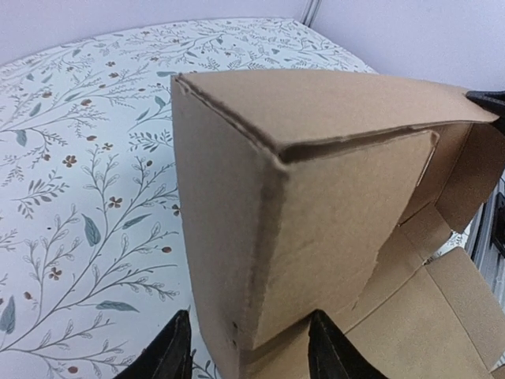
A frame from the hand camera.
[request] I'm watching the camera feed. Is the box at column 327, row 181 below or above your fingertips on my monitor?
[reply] above
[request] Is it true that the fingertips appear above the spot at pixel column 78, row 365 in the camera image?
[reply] yes
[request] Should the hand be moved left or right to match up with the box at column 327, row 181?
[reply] right
